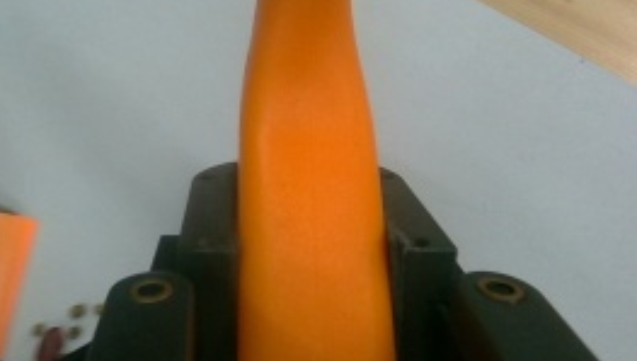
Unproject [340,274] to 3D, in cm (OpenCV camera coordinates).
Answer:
(0.3, 1.4, 7.9)

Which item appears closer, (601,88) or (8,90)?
(8,90)

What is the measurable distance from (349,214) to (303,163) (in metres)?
0.011

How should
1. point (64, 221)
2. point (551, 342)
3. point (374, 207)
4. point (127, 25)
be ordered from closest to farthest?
point (551, 342) → point (374, 207) → point (64, 221) → point (127, 25)

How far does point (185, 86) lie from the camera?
0.220m

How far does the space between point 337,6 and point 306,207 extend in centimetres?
3.8

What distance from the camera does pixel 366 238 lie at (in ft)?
0.270

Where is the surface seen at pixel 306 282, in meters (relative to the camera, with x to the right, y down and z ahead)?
(-0.002, 0.015, 0.078)

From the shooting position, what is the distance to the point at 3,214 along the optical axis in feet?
0.605

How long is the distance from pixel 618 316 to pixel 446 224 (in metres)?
0.062

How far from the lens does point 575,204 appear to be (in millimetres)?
211

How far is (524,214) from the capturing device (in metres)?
0.207

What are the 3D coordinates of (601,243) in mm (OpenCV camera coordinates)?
(100, 23, 204)

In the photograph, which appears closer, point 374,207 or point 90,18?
point 374,207

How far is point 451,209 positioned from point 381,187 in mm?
116

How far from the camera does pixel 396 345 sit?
0.080 metres

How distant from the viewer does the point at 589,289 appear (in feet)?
0.641

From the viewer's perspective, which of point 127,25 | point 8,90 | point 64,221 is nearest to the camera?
point 64,221

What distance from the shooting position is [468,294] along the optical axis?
0.073 m

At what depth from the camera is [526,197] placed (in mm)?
210

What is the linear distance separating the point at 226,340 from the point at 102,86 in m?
0.172

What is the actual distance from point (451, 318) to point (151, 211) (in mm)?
142

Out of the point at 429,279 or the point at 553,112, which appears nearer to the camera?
the point at 429,279
